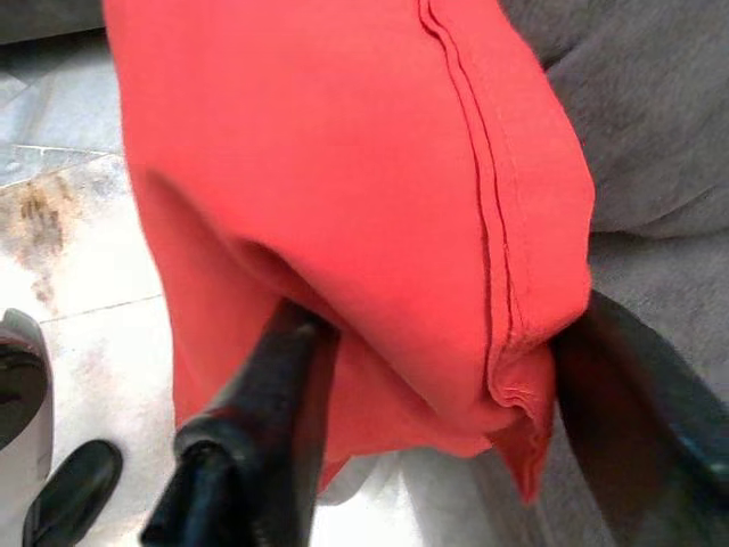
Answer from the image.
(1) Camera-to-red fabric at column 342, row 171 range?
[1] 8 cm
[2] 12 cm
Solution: 1
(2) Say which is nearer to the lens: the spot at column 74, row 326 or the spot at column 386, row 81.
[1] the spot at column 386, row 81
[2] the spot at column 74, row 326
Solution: 1
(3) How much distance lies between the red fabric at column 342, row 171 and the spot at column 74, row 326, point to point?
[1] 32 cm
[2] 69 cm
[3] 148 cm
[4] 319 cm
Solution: 2
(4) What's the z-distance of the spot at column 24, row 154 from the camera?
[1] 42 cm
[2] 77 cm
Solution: 2
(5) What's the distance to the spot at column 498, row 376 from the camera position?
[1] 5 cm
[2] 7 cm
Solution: 2
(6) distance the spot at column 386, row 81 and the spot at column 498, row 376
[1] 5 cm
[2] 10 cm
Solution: 1
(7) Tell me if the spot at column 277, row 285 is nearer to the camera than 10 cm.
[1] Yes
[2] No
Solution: 1
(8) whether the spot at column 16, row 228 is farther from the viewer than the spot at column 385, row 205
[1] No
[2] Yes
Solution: 2
